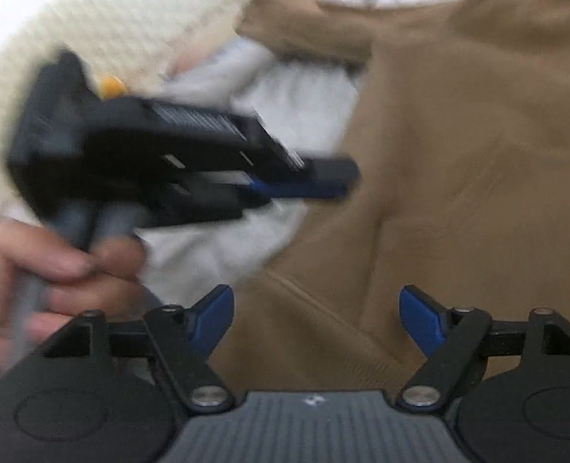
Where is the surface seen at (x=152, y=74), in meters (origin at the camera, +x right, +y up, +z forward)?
(-0.382, 0.429, 0.897)

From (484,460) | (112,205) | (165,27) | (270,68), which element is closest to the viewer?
(484,460)

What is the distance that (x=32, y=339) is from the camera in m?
0.134

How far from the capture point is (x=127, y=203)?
0.178 m

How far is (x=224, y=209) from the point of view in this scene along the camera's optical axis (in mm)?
223

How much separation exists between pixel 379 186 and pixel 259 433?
22.8 cm

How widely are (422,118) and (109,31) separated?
913 mm

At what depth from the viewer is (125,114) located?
0.131 metres

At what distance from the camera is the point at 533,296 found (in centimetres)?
17.2

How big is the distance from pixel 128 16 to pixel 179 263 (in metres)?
0.835

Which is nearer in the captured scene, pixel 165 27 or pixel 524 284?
pixel 524 284

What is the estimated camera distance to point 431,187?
0.251m

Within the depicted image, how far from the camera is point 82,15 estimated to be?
74.4 cm

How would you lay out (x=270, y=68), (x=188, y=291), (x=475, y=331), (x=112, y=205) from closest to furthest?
1. (x=475, y=331)
2. (x=112, y=205)
3. (x=188, y=291)
4. (x=270, y=68)

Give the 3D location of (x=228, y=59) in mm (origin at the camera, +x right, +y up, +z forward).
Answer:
(-112, 319, 618)

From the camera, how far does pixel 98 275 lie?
160 mm

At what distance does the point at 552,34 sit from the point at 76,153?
421 millimetres

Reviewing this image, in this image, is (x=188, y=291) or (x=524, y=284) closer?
(x=524, y=284)

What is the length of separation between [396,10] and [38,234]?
562 millimetres

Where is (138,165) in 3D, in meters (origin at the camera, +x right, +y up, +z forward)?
(-0.067, 0.029, 0.152)

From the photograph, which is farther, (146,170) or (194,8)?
(194,8)

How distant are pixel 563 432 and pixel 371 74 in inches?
14.30

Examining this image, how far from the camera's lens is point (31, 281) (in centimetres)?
14.5
